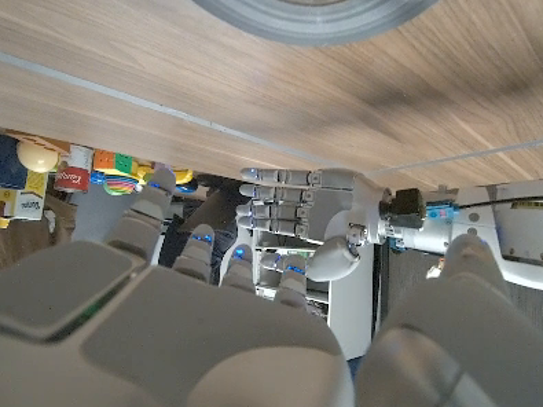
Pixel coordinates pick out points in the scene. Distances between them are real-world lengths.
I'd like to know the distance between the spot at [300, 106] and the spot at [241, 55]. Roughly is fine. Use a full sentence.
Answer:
distance from the spot at [300, 106] to the spot at [241, 55] is roughly 0.10m
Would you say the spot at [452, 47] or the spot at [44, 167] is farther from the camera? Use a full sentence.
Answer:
Ranking the spot at [452, 47] and the spot at [44, 167] by depth, the farther comes out as the spot at [44, 167].
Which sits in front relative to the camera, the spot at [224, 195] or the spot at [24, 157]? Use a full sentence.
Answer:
Of the spot at [224, 195] and the spot at [24, 157], nearest the camera position is the spot at [24, 157].
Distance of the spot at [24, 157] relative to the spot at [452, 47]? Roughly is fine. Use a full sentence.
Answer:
Measured in 3D, the distance from the spot at [452, 47] to the spot at [24, 157] is 0.85m.
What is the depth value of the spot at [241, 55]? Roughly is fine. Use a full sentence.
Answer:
The spot at [241, 55] is at a depth of 0.28m.
